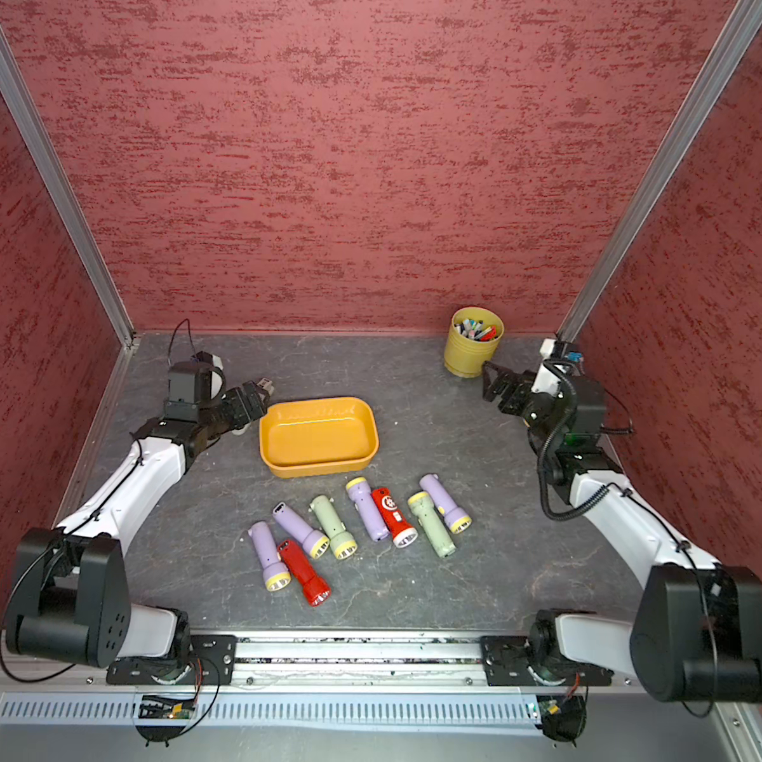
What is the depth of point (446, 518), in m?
0.887
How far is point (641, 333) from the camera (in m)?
0.985
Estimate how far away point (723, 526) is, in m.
0.781
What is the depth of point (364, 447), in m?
1.019
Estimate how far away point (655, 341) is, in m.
0.942
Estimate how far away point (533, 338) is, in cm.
123.1
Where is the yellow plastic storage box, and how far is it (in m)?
(313, 435), 1.034 m
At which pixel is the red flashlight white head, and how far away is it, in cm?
(403, 535), 84.7 cm
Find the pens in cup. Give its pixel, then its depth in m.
(476, 329), 1.100 m
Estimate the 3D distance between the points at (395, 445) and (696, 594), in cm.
63.3
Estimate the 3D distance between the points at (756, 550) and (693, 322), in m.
0.394
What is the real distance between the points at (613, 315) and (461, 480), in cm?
54.3
